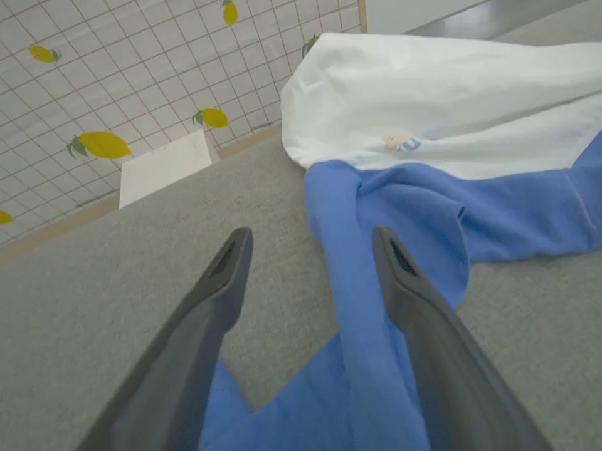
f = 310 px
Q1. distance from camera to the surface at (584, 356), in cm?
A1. I'd estimate 14.1 cm.

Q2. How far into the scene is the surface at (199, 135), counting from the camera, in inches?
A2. It's 29.5 in away.

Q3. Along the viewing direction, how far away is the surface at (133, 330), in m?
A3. Close to 0.210 m.

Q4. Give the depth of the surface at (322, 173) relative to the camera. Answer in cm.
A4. About 21.7 cm.

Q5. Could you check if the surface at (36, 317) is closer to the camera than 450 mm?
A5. Yep

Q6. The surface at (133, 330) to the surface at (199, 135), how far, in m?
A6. Estimated: 0.630 m.

